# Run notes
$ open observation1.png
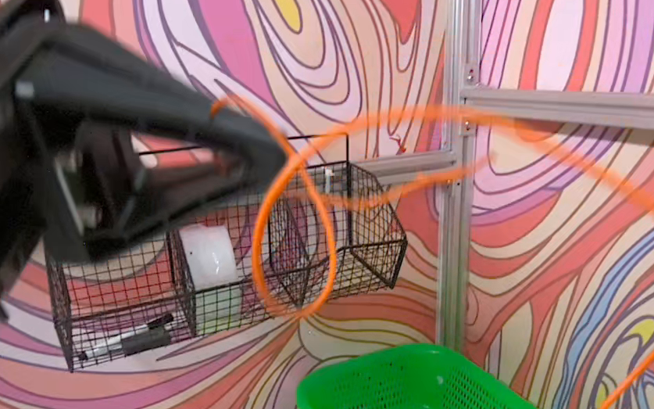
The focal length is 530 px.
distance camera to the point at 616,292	587 mm
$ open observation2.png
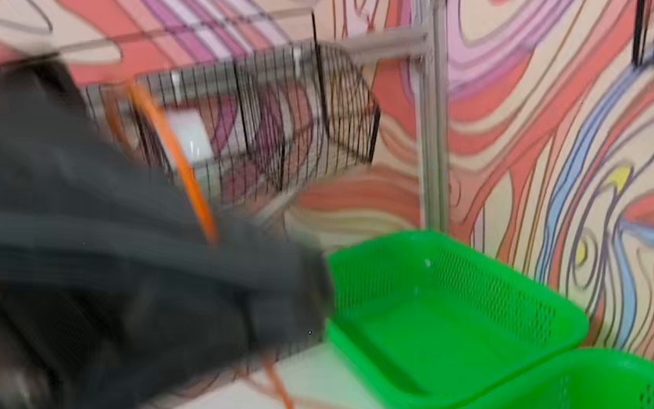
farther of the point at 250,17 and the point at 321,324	The point at 250,17
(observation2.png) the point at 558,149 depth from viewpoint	663 mm
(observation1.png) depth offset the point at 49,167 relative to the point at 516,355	-567 mm
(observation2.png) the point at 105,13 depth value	620 mm
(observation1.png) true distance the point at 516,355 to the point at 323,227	334 mm
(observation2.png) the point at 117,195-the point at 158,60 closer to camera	The point at 117,195
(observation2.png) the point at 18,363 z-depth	109 mm
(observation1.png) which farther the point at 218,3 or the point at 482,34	The point at 482,34
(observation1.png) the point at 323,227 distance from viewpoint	722 mm
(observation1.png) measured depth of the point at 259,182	190 mm
